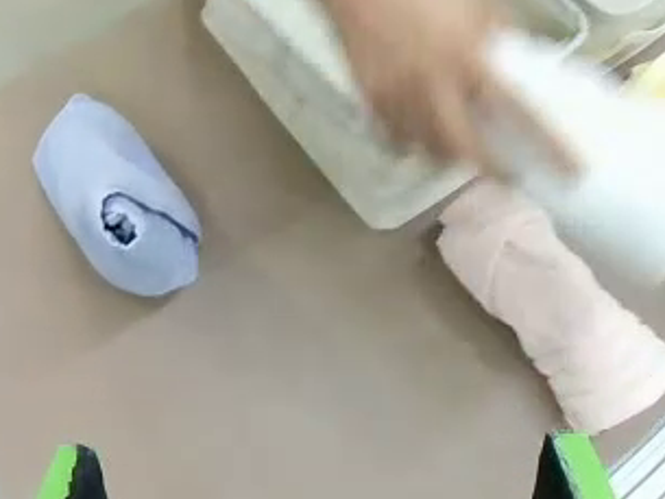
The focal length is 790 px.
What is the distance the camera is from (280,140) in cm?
68.9

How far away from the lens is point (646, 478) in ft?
2.531

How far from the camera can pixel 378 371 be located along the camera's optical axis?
0.634 metres

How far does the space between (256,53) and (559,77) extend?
0.973 feet

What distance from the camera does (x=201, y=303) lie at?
0.636m

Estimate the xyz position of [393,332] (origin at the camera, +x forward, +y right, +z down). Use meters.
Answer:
(0.645, 0.050, 0.068)

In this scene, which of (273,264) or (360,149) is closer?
(360,149)

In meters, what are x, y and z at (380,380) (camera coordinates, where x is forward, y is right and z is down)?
(0.631, 0.039, 0.106)

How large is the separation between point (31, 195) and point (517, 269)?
41.1 centimetres

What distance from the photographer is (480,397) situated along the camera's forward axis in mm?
635

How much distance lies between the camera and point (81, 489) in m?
0.127

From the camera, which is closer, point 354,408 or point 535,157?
point 535,157

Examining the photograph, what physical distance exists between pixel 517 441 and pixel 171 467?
281 millimetres

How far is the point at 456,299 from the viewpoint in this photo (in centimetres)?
65.9

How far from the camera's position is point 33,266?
63.1 cm

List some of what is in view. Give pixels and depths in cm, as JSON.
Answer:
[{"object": "white rolled towel", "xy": [607, 162], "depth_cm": 41.4}, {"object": "blue-grey cone towel", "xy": [118, 197], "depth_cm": 51.9}]

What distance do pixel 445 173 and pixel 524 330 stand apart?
5.67 inches

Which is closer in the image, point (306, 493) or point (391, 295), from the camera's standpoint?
point (306, 493)
